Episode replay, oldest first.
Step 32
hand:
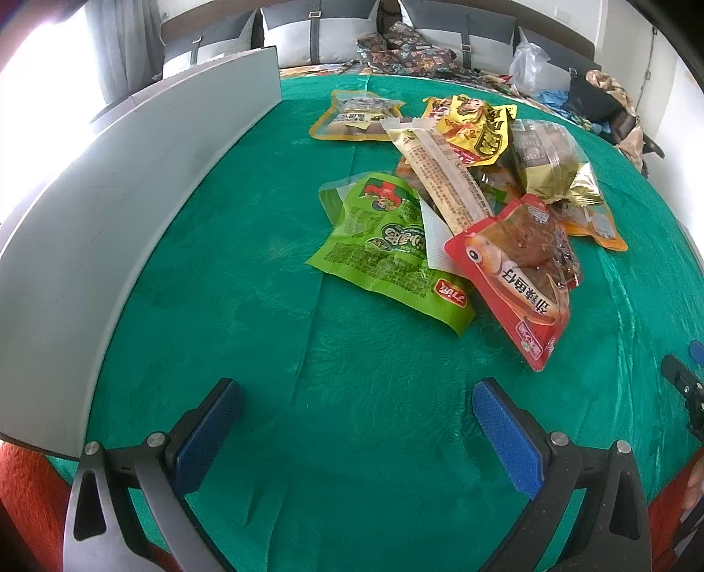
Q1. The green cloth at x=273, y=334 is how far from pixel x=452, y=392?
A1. 8.5 cm

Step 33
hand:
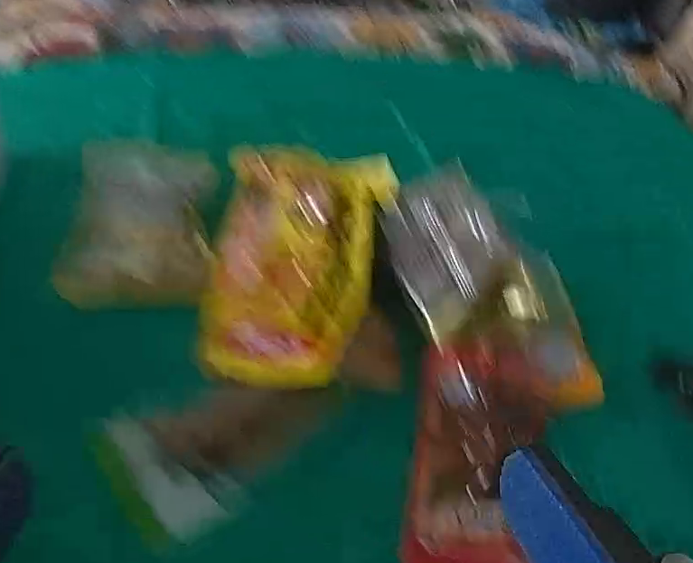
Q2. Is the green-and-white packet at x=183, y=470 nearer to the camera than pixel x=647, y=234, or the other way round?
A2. the green-and-white packet at x=183, y=470

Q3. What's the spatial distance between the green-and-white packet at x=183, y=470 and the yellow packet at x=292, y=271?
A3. 11.3 cm

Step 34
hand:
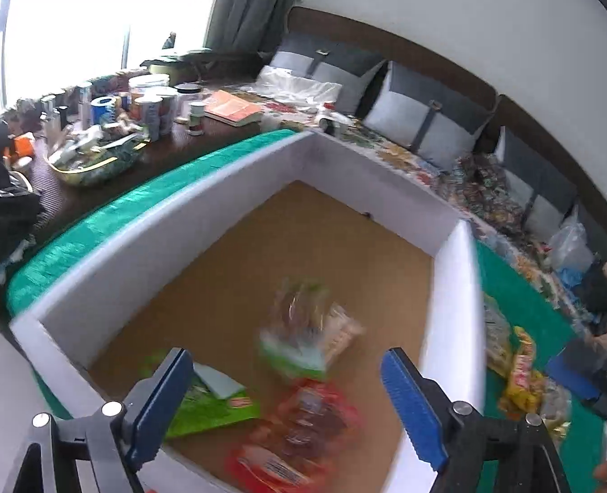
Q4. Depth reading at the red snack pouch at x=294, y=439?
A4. 18.7 cm

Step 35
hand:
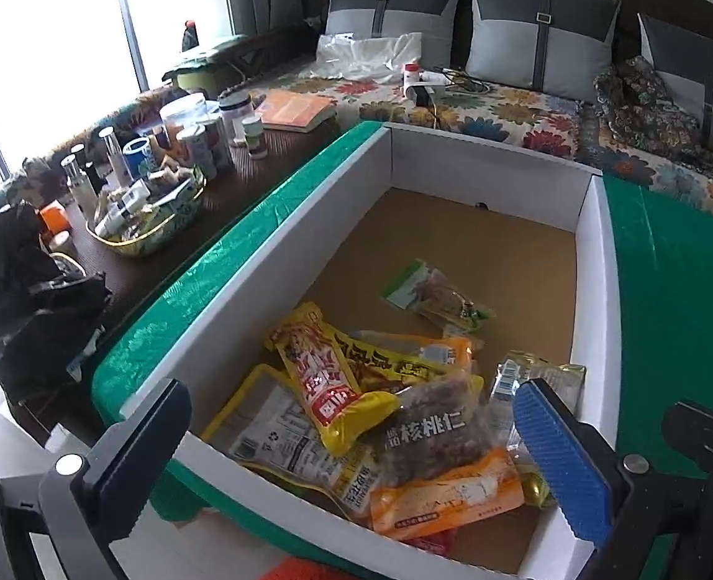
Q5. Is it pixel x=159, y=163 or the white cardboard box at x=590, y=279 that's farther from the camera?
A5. pixel x=159, y=163

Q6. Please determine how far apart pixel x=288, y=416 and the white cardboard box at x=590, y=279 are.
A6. 31.3 cm

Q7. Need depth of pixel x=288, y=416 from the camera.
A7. 28.0 cm

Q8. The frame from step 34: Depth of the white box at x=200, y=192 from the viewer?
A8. 24.1 cm

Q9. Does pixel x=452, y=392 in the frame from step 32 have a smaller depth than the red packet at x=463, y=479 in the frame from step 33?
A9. yes

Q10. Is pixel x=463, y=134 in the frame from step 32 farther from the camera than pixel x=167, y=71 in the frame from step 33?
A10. no

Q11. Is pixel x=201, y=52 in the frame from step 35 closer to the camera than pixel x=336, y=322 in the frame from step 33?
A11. no

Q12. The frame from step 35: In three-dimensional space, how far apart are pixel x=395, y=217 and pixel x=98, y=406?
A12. 45.1 cm

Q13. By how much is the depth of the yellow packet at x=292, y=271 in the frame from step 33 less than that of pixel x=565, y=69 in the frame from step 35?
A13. 70.0 cm

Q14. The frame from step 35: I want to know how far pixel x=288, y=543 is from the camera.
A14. 24.4 cm

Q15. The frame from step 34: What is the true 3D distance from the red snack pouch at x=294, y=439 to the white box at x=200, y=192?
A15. 23.4 cm

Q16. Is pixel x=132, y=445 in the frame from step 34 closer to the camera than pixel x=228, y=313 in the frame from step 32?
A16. yes

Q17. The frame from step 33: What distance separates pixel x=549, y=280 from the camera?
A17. 33.8 cm

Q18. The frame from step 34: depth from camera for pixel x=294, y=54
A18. 121.6 cm

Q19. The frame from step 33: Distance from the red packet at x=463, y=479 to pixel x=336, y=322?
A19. 9.6 cm

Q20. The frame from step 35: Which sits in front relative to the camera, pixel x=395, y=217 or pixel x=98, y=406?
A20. pixel x=98, y=406

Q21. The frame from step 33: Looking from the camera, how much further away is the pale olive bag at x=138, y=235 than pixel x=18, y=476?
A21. 22.0 cm

